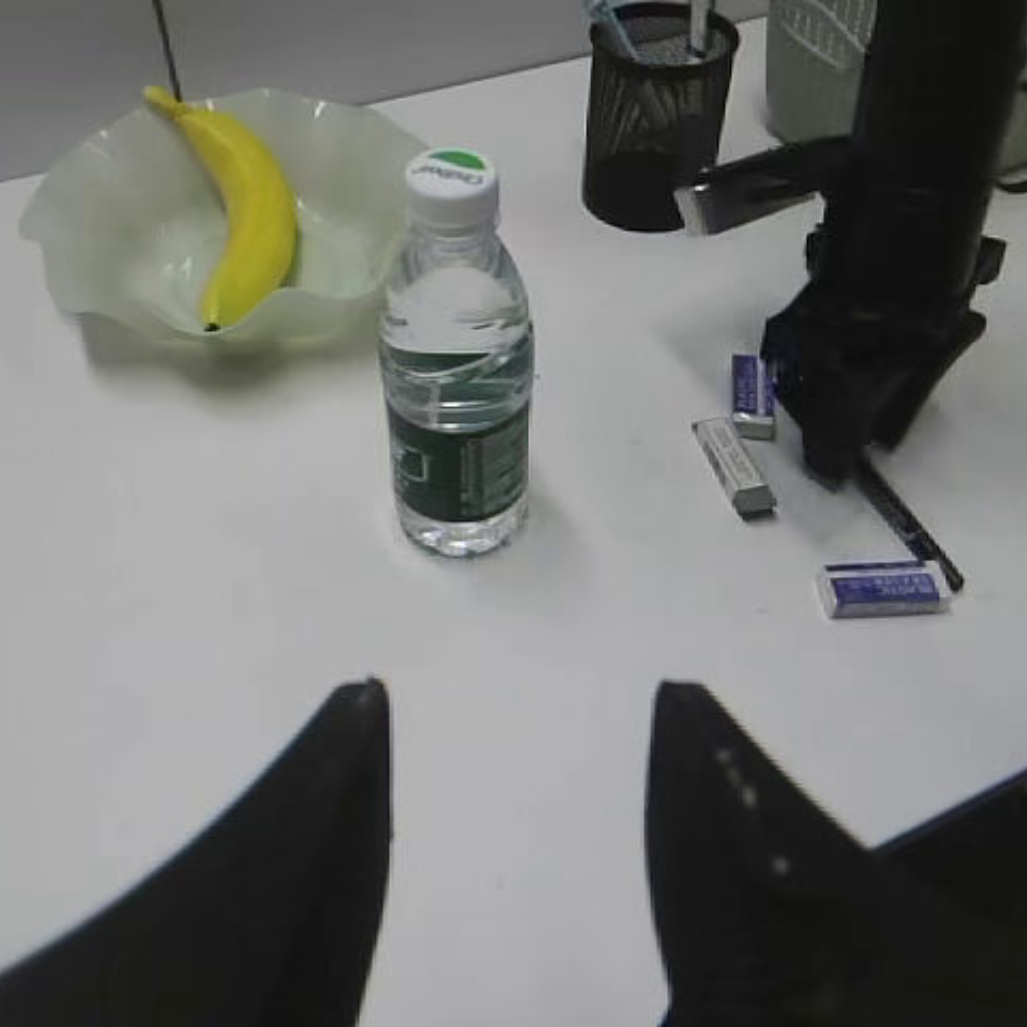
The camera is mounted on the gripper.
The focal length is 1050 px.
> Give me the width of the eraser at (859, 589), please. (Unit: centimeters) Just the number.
2.2
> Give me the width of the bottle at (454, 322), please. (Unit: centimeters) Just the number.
5.5
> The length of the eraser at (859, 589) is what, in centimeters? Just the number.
5.2
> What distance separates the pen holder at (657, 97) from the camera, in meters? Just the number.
0.565
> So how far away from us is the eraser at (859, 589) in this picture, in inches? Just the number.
17.0
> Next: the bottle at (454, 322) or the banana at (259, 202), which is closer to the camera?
bottle
